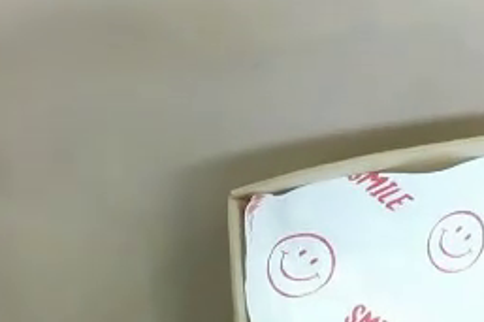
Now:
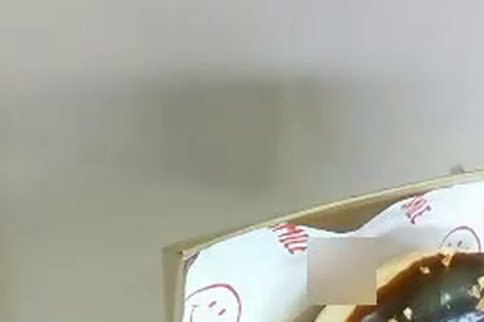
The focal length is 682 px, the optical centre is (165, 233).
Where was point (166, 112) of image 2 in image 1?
out of view
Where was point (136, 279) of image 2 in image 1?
[209, 5]
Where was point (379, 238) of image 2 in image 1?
moved
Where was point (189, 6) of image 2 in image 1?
out of view
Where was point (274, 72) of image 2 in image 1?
out of view
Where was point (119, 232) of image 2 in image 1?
out of view
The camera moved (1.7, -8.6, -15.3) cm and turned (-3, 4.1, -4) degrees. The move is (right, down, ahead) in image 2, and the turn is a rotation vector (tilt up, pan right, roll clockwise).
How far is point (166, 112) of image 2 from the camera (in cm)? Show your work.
Match in image 1: out of view, so can't triangulate
Depth by eye ≈ 29.2 cm
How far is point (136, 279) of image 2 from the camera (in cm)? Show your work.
Match in image 1: (209, 5)
Lens distortion: too large to triangulate
Depth by eye ≈ 31.3 cm
